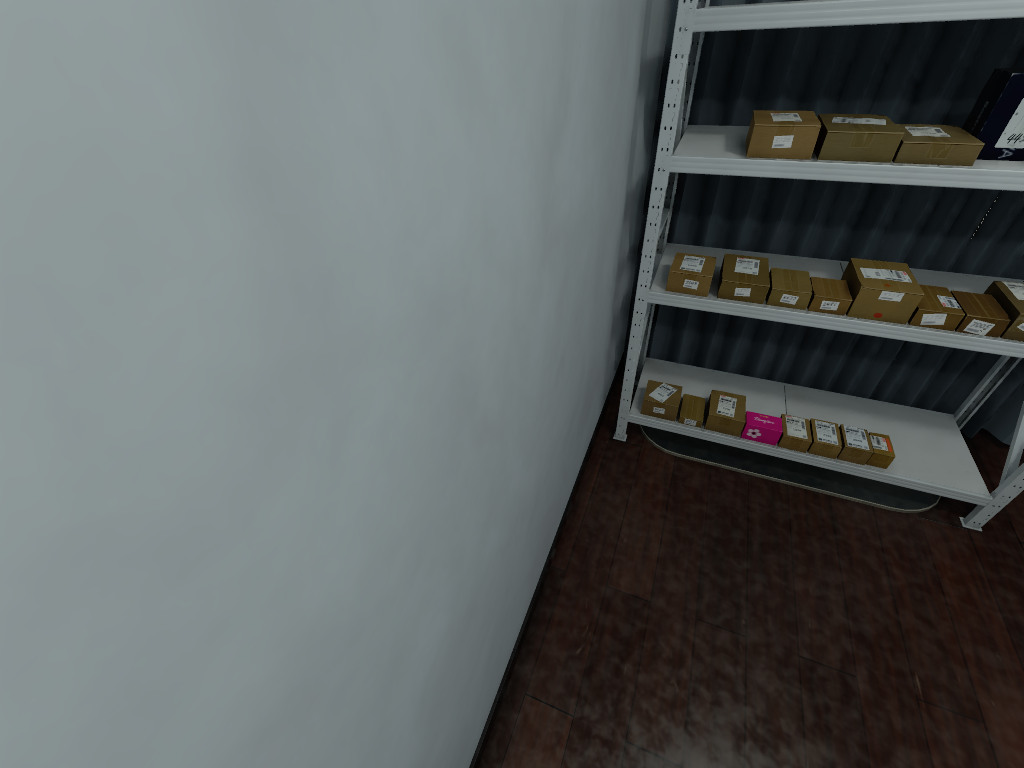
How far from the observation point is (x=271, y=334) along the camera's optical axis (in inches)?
13.37

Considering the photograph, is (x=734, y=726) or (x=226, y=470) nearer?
(x=226, y=470)

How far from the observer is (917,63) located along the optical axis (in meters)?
1.455

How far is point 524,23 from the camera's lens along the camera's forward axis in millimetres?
615

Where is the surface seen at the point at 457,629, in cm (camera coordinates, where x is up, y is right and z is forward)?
(-50.3, -11.2, 90.3)

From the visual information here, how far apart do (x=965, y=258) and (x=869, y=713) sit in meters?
1.704

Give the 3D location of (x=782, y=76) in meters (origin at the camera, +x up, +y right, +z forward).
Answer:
(1.112, 0.978, 1.594)

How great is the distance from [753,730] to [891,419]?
1.533 m

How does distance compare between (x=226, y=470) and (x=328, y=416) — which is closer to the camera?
(x=226, y=470)

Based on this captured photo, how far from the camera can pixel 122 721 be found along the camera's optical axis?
0.970ft

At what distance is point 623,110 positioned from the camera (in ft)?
4.286

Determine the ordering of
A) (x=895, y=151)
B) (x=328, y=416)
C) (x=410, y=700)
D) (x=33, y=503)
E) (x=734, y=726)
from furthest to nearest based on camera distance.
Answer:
1. (x=734, y=726)
2. (x=895, y=151)
3. (x=410, y=700)
4. (x=328, y=416)
5. (x=33, y=503)

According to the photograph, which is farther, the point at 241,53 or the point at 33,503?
the point at 241,53

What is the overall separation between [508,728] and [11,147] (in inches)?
66.74

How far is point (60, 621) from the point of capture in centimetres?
25.0

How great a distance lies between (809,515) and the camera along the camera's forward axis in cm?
189.9

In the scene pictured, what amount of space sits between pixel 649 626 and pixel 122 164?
182.4 cm

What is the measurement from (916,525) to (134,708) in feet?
8.226

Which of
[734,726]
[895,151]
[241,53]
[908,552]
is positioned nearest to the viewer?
[241,53]

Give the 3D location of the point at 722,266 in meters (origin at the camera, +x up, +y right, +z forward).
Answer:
(0.466, 0.835, 1.749)

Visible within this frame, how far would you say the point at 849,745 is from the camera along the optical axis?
1.314 meters

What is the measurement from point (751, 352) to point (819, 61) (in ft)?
4.144

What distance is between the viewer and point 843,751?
130.4 centimetres
